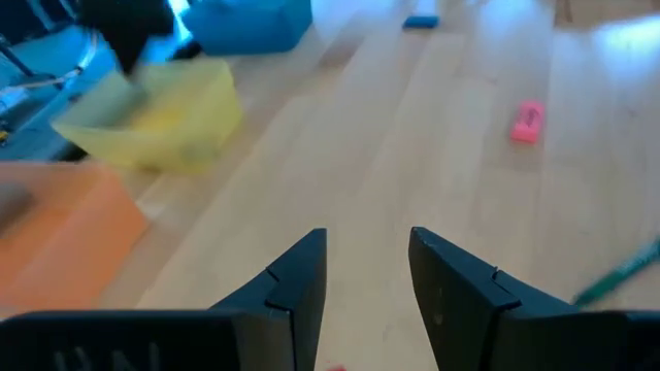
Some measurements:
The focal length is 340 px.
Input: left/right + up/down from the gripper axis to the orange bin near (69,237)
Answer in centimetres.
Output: Move 22.6 centimetres to the left and 7.4 centimetres down.
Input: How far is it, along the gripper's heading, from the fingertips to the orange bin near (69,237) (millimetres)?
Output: Roughly 143 millimetres.
